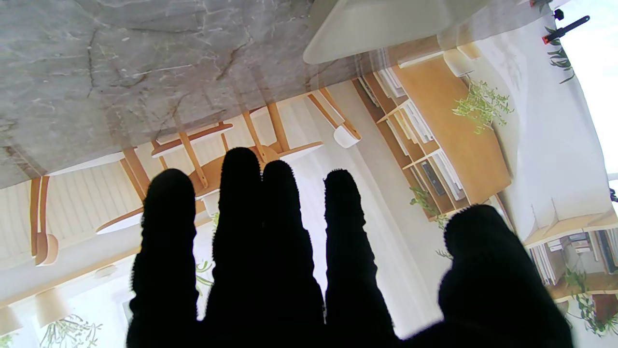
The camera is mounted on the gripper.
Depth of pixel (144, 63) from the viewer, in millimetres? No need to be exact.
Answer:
234 millimeters
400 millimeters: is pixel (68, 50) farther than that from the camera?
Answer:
no
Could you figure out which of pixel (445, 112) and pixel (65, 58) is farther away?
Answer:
pixel (445, 112)
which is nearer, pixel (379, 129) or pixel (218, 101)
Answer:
pixel (218, 101)
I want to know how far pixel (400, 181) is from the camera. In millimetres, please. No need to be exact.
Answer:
528 millimeters
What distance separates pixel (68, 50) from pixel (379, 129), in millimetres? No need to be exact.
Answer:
497 millimeters
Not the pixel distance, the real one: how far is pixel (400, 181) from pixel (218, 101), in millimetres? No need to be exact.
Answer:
369 millimeters
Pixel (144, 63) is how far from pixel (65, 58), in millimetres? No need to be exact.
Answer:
57 millimeters
